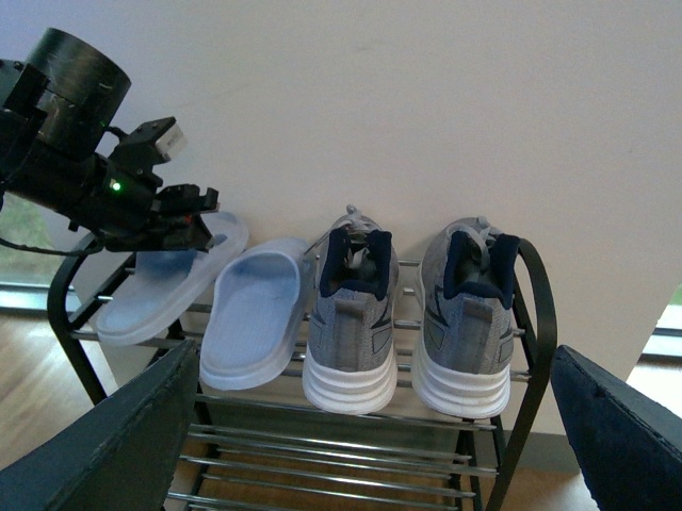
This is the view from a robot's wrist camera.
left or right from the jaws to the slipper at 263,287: Left
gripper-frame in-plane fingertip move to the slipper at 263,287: Left: 104 mm; down: 219 mm
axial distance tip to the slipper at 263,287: 355 mm
